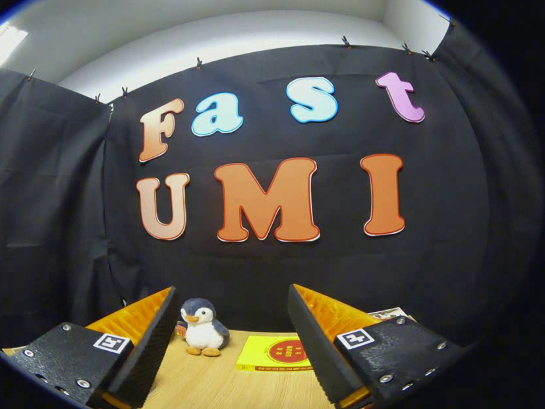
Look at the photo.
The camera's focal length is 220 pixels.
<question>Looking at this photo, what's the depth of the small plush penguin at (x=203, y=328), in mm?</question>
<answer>~482 mm.</answer>
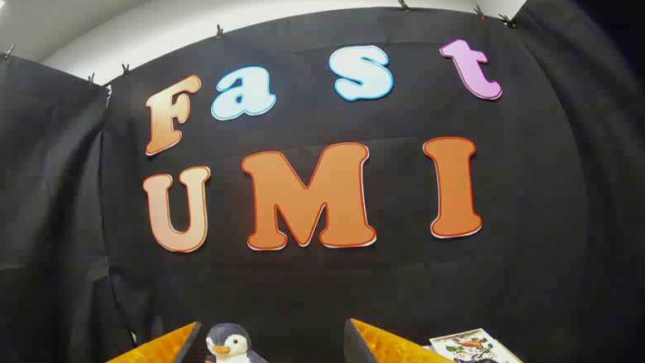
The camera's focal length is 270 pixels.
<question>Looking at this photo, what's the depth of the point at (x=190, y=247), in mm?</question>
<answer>~834 mm.</answer>
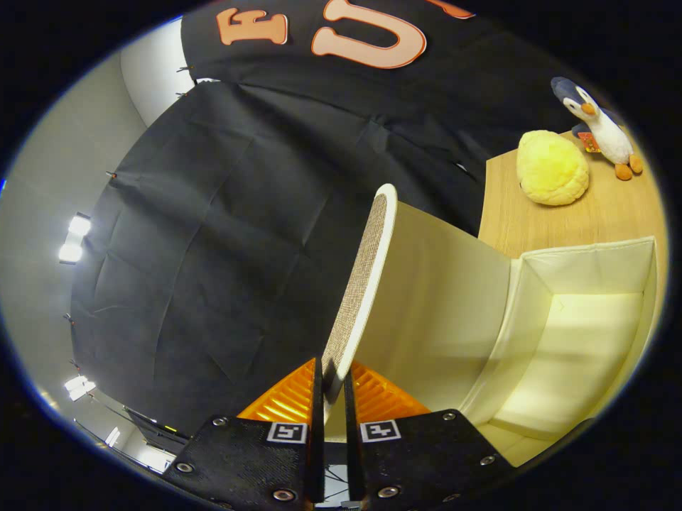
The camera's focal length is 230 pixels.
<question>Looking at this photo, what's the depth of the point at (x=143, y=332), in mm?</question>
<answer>~625 mm.</answer>
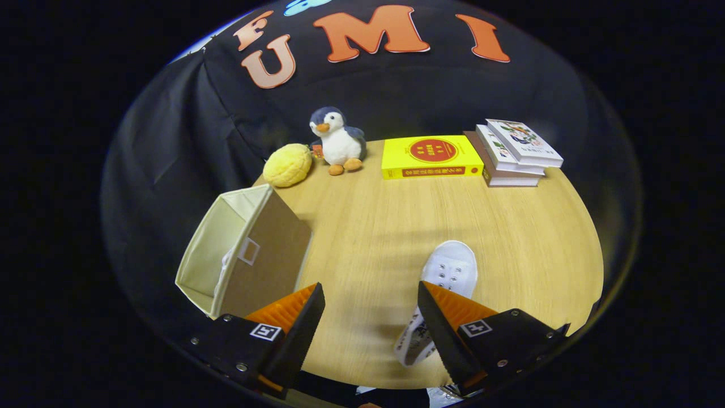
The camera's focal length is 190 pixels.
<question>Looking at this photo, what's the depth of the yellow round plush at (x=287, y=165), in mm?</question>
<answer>~501 mm.</answer>
